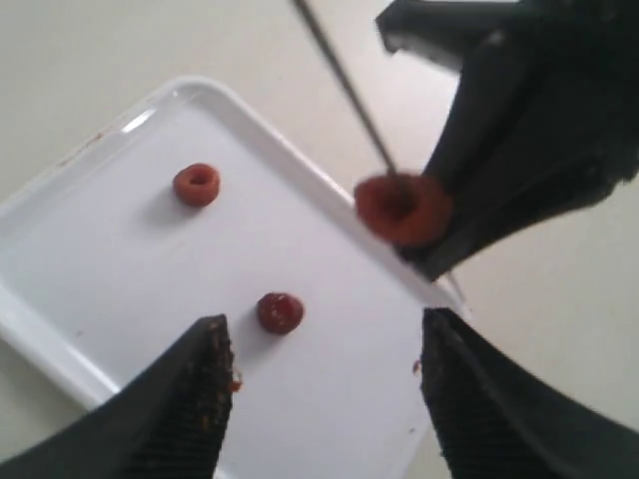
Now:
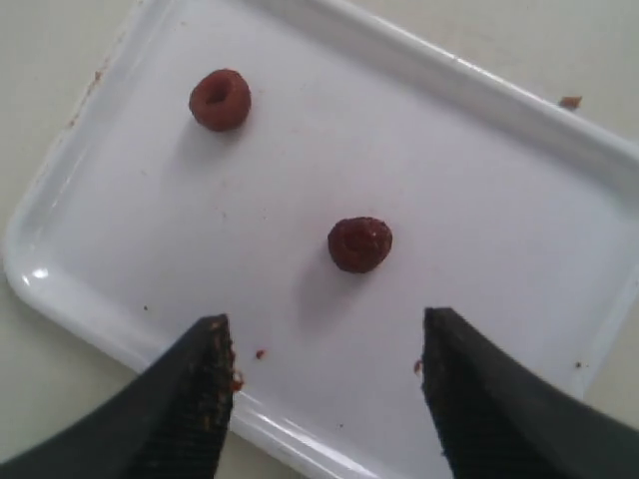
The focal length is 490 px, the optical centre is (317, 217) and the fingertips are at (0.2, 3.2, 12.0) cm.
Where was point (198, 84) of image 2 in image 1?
[186, 167]
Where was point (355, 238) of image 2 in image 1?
[282, 306]
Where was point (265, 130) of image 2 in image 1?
[221, 214]
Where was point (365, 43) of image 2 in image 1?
[301, 175]
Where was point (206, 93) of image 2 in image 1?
[192, 175]
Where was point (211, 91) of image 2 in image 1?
[195, 175]
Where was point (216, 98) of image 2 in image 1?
[197, 181]
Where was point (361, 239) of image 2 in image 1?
[287, 308]
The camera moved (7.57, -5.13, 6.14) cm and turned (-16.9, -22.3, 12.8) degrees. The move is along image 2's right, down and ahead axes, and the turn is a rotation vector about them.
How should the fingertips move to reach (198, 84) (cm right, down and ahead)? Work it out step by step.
Same point in image 1: (186, 167)
Lens distortion: small
Without the rotation = (186, 167) rotated by (16.9, 22.3, -12.8) degrees = (353, 26)
Parallax in x = 353 − 198 = 155 px
Pixels from centre = 353 − 317 = 36 px
Depth = (focal length × move right − pixels from centre × move ahead) / parallax = (490 × 7.57 − 36 × 6.14) / 155 = (3709.3 − 221.04) / 155 = 3488.26 / 155 = 22.5 cm
Right of the camera = (x − centre x) × depth / focal length = (198 − 317) × 22.5 / 490 = -5.5 cm
Down from the camera = (y − centre y) × depth / focal length = (84 − 217) × 22.5 / 490 = -6.1 cm
Offset = (right, down, depth) − fingertips = (-5.5, -6.1, 22.5) − (0.2, 3.2, 12.0) = (-5.7, -9.3, 10.5) cm
Between the fingers? no
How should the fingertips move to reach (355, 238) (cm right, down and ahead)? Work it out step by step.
Same point in image 1: (282, 306)
Lens distortion: small
Without the rotation = (282, 306) rotated by (16.9, 22.3, -12.8) degrees = (483, 144)
Parallax in x = 483 − 355 = 128 px
Pixels from centre = 483 − 317 = 166 px
Depth = (focal length × move right − pixels from centre × move ahead) / parallax = (490 × 7.57 − 166 × 6.14) / 128 = (3709.3 − 1019.24) / 128 = 2690.06 / 128 = 21.0 cm
Right of the camera = (x − centre x) × depth / focal length = (355 − 317) × 21.0 / 490 = 1.6 cm
Down from the camera = (y − centre y) × depth / focal length = (238 − 217) × 21.0 / 490 = 0.9 cm
Offset = (right, down, depth) − fingertips = (1.6, 0.9, 21.0) − (0.2, 3.2, 12.0) = (1.4, -2.3, 9.0) cm
Between the fingers? no
